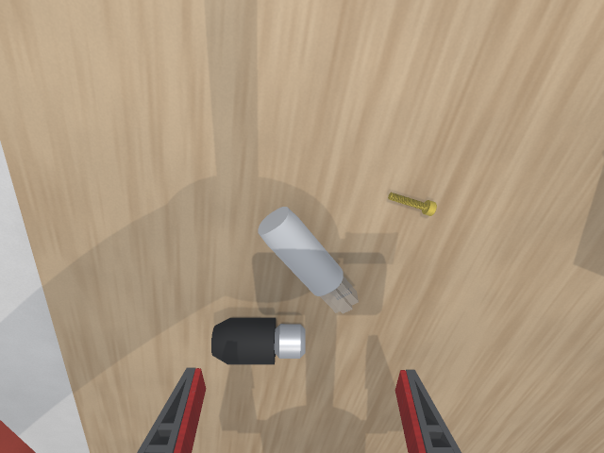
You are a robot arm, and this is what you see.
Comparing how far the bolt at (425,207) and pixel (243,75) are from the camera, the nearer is pixel (243,75).
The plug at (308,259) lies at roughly 0.145 m from the camera.
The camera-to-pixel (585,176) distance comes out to 0.142 m.
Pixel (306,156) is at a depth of 0.137 m.
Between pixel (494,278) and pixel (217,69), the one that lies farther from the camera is pixel (494,278).
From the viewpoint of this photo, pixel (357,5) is 0.110 m away.
